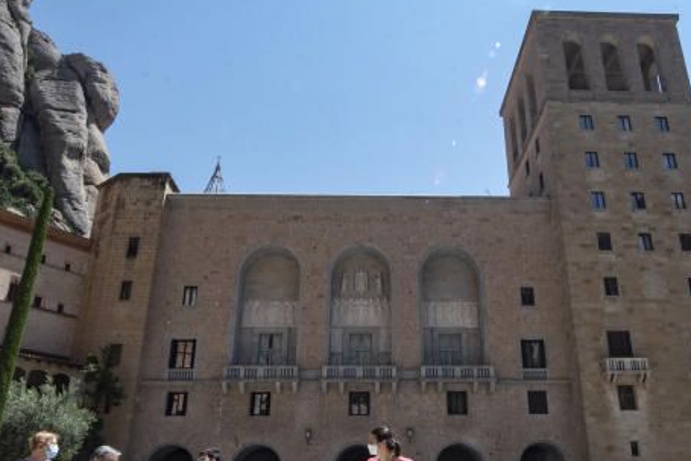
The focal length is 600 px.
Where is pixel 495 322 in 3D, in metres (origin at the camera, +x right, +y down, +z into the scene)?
(8.21, 4.97, 31.36)

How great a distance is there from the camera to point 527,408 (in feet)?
96.0

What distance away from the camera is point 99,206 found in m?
36.5

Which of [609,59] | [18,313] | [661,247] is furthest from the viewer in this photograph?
[609,59]

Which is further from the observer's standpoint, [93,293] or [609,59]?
[609,59]

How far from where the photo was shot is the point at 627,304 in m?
30.5

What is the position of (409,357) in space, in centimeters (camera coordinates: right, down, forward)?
(347, 664, 3067)

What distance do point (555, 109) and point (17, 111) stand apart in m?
51.6

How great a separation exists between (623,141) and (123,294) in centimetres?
2970

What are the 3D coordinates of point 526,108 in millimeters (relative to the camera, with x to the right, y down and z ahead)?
(12555, -8248, 40681)

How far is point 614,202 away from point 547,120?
255 inches

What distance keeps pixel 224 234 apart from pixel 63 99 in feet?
133

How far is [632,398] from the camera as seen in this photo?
28.4 metres

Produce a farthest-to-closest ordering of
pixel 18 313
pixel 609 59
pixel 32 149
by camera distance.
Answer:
pixel 32 149 → pixel 609 59 → pixel 18 313

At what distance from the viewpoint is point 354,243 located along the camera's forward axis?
3357 centimetres

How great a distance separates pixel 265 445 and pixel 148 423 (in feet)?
19.6

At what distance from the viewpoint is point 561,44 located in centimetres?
3852

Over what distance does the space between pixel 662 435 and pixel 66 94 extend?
63.4m

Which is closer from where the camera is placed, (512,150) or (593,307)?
(593,307)

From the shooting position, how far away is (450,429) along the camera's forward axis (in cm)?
2894

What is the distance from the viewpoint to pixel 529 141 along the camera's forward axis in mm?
39276

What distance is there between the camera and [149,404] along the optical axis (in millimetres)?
30806

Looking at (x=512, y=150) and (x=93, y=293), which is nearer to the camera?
(x=93, y=293)
